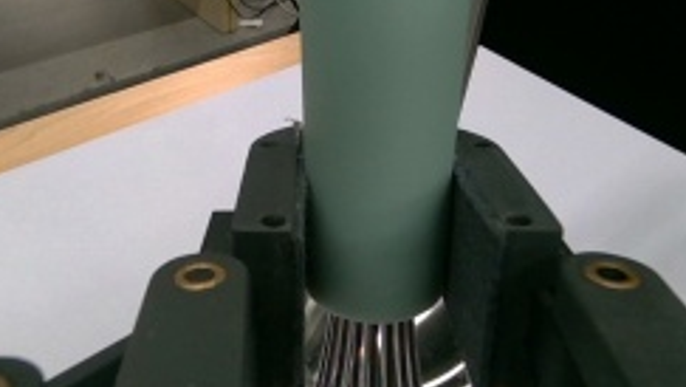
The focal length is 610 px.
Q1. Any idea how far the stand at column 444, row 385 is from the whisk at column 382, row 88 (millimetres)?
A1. About 294 mm

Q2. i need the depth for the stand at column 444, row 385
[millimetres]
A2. About 345 mm

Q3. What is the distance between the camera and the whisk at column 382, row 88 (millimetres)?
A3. About 79 mm

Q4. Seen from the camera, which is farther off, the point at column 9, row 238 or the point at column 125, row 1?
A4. The point at column 125, row 1

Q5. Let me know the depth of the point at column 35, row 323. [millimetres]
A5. About 346 mm

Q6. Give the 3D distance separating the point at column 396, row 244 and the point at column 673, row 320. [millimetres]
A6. About 36 mm

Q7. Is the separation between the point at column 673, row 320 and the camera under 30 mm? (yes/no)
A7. No

